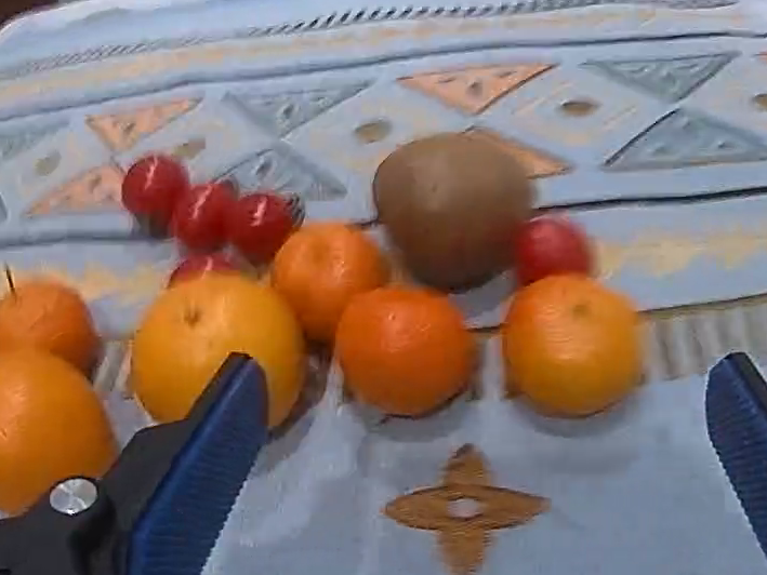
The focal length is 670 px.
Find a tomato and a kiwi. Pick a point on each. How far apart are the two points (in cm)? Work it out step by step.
Tomato: pixel (545, 248), depth ≈ 22.0 cm
Kiwi: pixel (449, 194), depth ≈ 22.3 cm
Offset in the image plane ≈ 3.7 cm
Depth offset = 22.3 - 22.0 = 0.3 cm
Distance = √(offset in the image plane² + depth offset²) = √(3.7² + 0.3²) = 3.7 cm
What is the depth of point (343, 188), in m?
0.296
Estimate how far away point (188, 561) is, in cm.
7.5
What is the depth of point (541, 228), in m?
0.225
